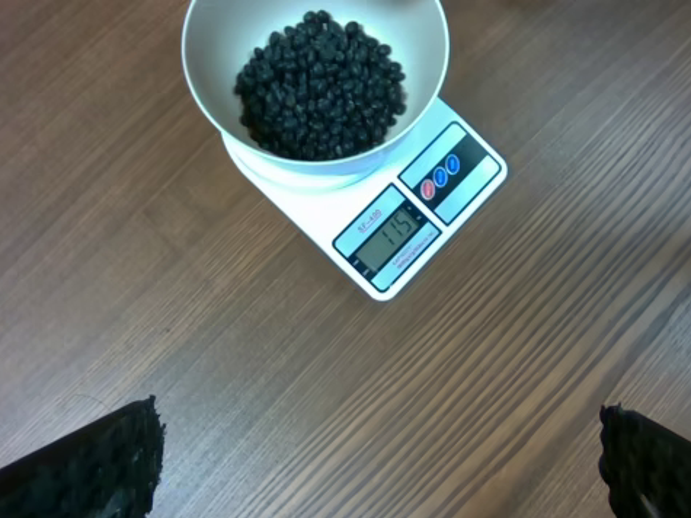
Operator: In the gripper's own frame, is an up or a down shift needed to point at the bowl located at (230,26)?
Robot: up
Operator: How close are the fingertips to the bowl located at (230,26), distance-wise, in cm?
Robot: 32.3cm
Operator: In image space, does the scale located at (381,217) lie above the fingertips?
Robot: yes
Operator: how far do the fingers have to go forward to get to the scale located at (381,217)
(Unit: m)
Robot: 0.268m
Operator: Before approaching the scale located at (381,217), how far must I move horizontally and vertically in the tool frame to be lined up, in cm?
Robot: 0.7cm to the left and 5.6cm down
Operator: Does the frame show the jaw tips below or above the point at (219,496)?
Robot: above
